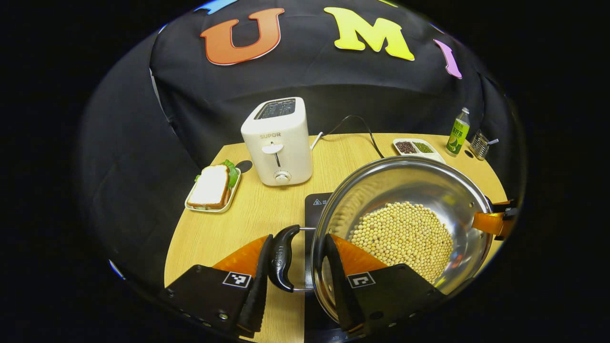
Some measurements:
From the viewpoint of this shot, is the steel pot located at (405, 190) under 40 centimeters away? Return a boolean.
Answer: True
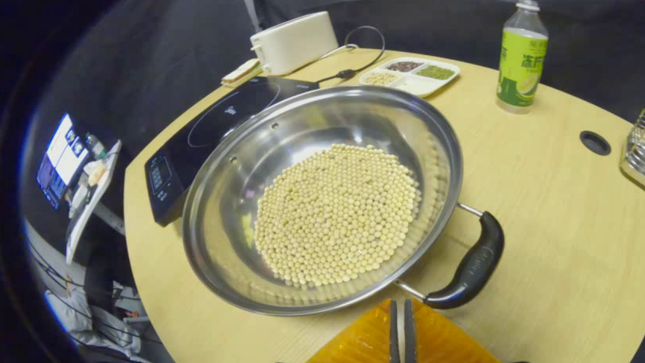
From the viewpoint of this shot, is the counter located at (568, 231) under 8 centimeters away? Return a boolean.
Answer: False
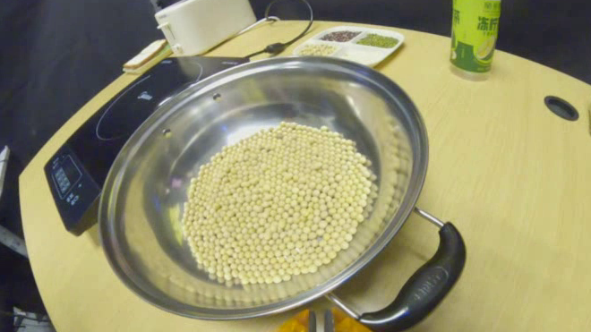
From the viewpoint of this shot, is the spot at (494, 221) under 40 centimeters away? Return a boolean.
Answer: True
